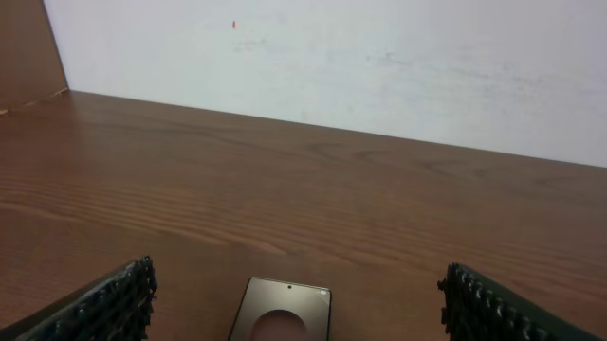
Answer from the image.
What depth would a depth sensor at the camera report for pixel (327, 86) (mm)? -> 575 mm
If I'm looking through this camera, how far away is pixel (118, 15) (mm)? -> 550 mm
Depth reading at pixel (3, 246) (mm)? -> 290 mm
Say which is more distant from the camera: pixel (369, 205) or pixel (405, 51). -> pixel (405, 51)
